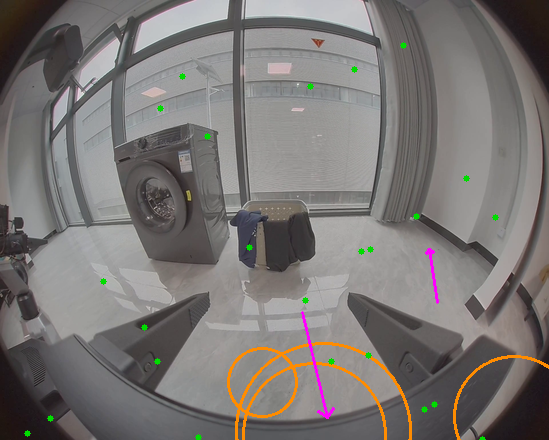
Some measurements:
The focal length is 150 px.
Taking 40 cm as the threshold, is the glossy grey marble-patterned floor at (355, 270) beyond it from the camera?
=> Yep
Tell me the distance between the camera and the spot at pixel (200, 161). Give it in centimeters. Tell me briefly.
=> Around 71.1 cm.
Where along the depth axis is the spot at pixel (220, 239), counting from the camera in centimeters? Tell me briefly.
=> I'd say 102.1 cm.
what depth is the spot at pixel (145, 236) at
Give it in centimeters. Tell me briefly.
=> 82.7 cm, roughly.
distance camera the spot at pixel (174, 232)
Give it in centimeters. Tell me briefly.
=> That's 76.1 cm.
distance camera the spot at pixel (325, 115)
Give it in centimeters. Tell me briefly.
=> Its depth is about 122.4 cm.
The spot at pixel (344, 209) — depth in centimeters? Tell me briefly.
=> The camera is 162.5 cm from the spot at pixel (344, 209).
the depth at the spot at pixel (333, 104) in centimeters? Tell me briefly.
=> I'd estimate 117.0 cm.
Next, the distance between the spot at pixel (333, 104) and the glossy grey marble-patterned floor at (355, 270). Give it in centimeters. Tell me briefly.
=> Around 148.2 cm, point to point.
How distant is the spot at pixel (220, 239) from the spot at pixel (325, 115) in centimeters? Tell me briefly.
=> roughly 146.3 cm
